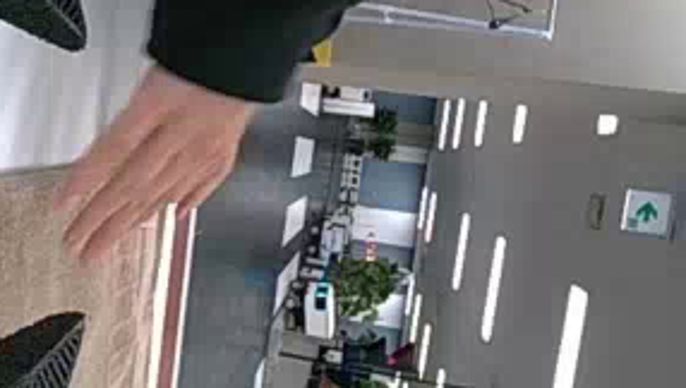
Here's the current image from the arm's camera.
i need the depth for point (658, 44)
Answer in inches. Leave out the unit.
79.3
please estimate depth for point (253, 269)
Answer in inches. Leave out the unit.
204.4
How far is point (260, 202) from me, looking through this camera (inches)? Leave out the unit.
201.0
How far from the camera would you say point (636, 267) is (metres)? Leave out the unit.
3.363
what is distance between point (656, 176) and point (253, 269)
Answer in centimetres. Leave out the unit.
348.2
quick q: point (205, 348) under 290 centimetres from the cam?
No
